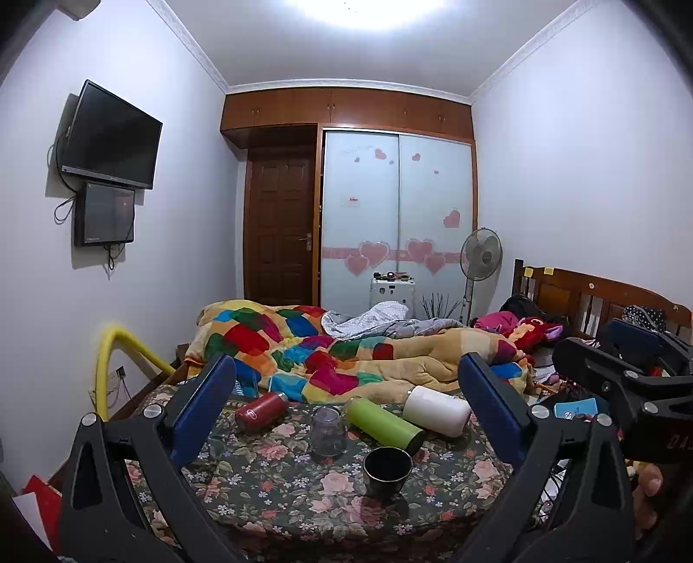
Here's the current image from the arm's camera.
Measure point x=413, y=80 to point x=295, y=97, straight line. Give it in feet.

3.8 ft

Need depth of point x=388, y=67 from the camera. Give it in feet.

5.9 ft

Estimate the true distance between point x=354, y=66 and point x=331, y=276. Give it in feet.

6.4 ft

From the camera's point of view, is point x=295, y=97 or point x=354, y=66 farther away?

Point x=295, y=97

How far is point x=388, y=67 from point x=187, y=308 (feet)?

8.7 ft

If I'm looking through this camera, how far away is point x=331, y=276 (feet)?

7.9 ft

